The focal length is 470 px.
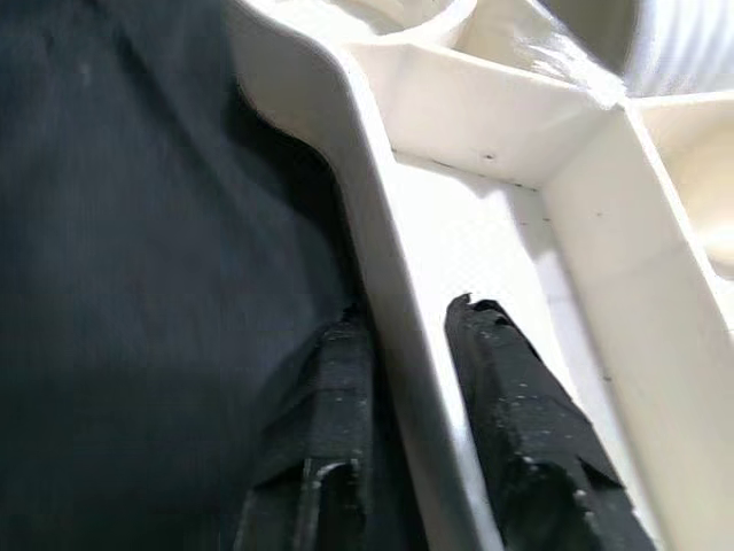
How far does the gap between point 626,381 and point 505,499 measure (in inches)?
3.23

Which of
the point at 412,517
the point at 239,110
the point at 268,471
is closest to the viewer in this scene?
the point at 268,471

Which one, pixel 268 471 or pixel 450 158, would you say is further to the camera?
pixel 450 158

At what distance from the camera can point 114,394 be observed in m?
0.085

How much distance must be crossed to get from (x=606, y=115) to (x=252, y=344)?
0.112 meters

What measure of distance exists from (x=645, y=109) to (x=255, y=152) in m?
0.111

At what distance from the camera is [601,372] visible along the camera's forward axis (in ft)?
0.437

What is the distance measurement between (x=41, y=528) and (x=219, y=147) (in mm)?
85

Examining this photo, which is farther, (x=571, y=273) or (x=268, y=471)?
(x=571, y=273)

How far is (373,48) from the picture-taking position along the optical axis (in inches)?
4.29

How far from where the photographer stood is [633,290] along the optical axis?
126 millimetres

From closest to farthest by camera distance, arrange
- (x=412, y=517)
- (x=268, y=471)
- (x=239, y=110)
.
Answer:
1. (x=268, y=471)
2. (x=412, y=517)
3. (x=239, y=110)

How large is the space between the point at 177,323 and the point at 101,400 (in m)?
0.019

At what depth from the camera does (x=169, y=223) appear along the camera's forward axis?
0.106 meters

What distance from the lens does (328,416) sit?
0.220 ft

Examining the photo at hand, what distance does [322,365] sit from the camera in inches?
3.10

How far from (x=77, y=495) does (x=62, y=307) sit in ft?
0.112

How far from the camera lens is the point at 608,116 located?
129mm

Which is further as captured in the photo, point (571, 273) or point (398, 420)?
point (571, 273)

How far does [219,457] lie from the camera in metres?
0.086

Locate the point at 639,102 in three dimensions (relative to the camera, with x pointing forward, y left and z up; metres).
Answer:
(0.133, -0.077, 0.049)

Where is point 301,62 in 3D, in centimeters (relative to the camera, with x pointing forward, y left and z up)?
(9.9, 1.5, 4.5)

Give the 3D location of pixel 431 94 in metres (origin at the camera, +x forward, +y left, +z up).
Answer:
(0.125, -0.016, 0.048)
